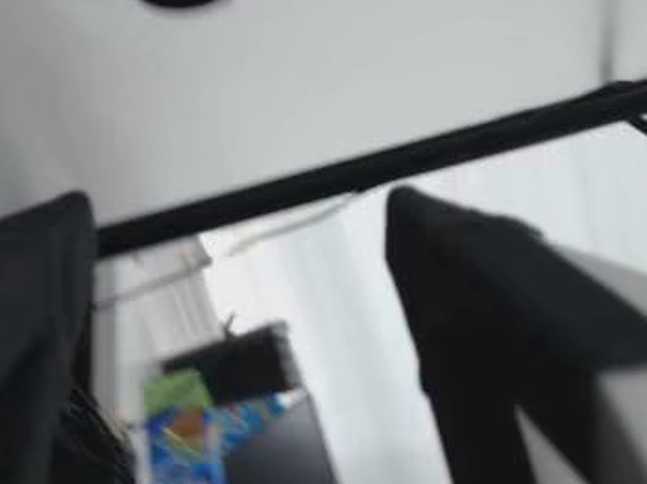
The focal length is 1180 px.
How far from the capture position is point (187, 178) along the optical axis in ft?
3.009

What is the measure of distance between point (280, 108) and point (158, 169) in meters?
0.106

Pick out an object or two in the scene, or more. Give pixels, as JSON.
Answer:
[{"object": "dark screen", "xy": [278, 481]}, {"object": "colourful box", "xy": [183, 436]}]

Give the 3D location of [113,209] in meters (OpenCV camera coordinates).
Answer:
(-0.163, -0.025, 0.914)

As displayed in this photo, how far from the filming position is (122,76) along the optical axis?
0.875 m

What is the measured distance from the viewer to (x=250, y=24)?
0.882 metres

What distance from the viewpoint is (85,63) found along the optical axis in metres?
0.865

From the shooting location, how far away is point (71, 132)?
0.882m

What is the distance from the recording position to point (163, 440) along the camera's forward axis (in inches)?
52.83

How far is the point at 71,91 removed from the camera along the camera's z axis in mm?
870

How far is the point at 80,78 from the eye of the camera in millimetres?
868

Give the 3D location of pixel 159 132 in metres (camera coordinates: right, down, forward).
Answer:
(-0.125, -0.084, 0.897)
